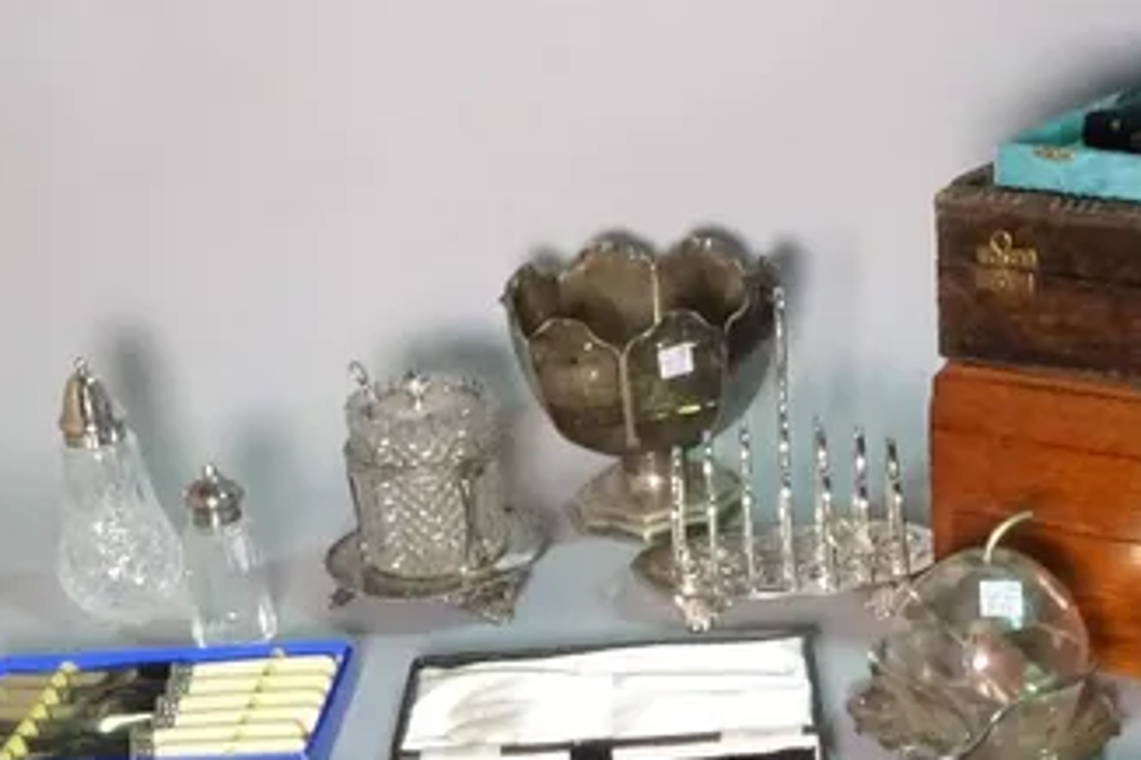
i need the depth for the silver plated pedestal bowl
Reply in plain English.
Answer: Depth: 133 cm.
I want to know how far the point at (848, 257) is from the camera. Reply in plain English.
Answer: Approximately 143 cm.
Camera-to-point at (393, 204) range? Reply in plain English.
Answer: I'd say 142 cm.
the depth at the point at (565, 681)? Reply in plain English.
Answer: About 126 cm from the camera.
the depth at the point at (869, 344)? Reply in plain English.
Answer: The depth is 145 cm.
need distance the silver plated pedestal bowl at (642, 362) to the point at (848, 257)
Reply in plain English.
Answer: They're about 14 cm apart.
